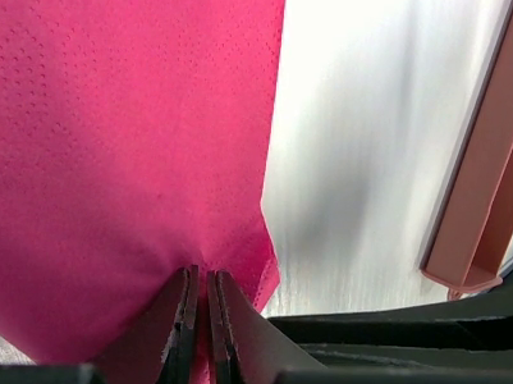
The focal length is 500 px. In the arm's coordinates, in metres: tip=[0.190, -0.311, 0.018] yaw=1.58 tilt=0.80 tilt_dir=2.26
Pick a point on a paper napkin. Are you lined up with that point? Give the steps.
Paper napkin: at (44, 133)
Going straight down, the gripper lands at: (199, 285)
Error right in the picture ≈ -0.043 m
Error up in the picture ≈ 0.053 m
Picture right, in the arm's axes = (cos(yaw), sin(yaw)) = (cos(1.58), sin(1.58)) = (-0.009, 1.000)
Picture up, in the arm's axes = (-sin(yaw), cos(yaw)) = (-1.000, -0.009)
Move = error right × picture right + error up × picture up = -0.043 × (-0.009, 1.000) + 0.053 × (-1.000, -0.009) = (-0.053, -0.043) m
Target = tip + move = (0.190, -0.311) + (-0.053, -0.043) = (0.137, -0.354) m
Length of the move = √((-0.053)² + (-0.043)²) = 0.068 m
Lined up (within 0.02 m)? 0.068 ≥ 0.02, so no
